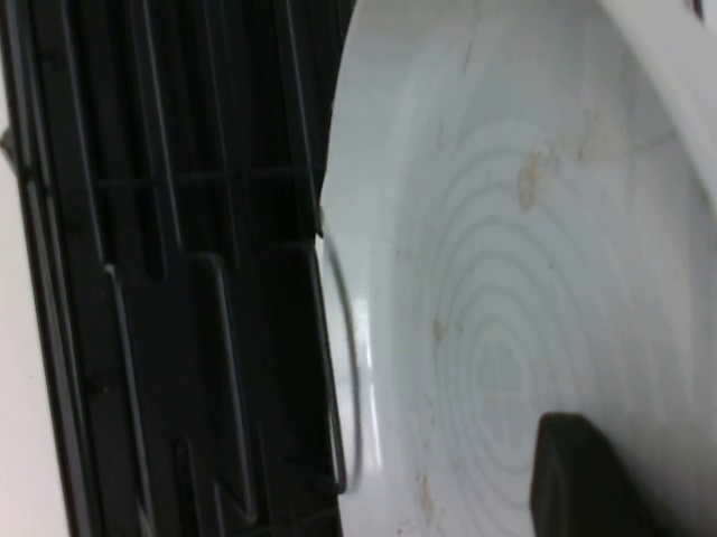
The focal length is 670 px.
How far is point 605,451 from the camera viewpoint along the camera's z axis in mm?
100

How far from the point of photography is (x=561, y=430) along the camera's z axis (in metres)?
0.11

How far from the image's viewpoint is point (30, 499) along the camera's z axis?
0.898ft

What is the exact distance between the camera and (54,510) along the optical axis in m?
0.28

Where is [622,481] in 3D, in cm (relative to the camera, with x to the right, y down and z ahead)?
(3.7, 2.8, 9.2)

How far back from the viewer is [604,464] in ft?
0.31

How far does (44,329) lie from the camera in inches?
10.27

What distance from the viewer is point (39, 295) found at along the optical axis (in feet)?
0.86

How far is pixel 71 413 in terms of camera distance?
0.26 m

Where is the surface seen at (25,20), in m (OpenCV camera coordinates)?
(-0.119, -0.094, 0.249)

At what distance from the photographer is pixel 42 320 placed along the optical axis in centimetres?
26.1
